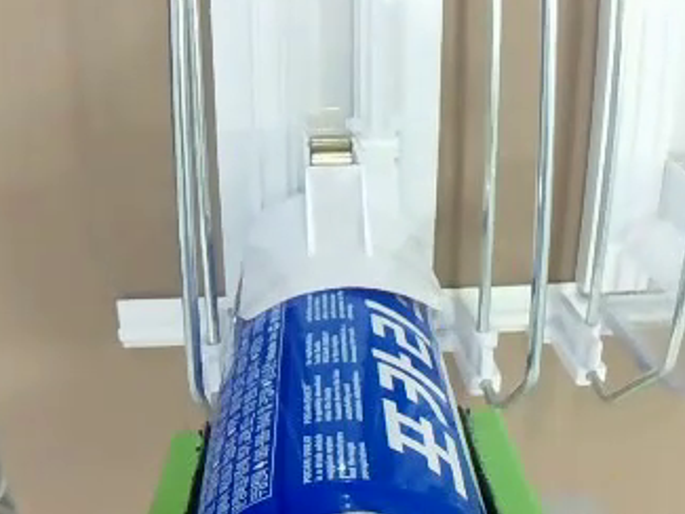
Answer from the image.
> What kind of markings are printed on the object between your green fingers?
It has white lettering, including large Korean characters and smaller lines of text.
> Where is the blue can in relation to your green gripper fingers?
Between the two fingers
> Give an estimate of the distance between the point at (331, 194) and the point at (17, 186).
4.2 inches
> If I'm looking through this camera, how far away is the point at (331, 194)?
7.3 inches
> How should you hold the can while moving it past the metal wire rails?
Firmly but gently, without denting it or hitting the wires
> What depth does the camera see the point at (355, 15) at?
8.1 inches
